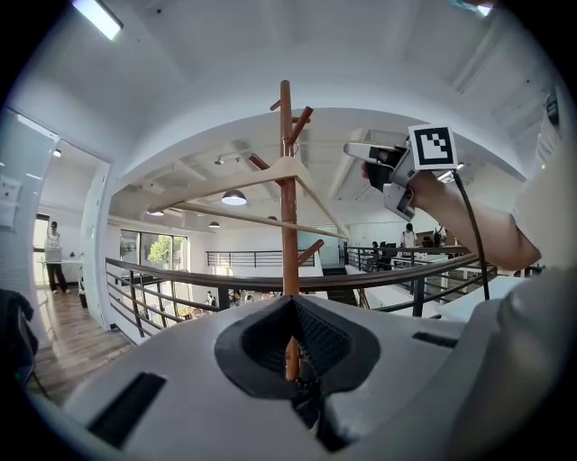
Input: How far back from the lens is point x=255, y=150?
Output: 3.00 m from the camera.
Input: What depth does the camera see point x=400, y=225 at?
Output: It's about 4.98 m away.
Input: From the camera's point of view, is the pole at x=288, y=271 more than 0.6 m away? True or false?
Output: False
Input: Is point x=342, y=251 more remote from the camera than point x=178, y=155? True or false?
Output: True
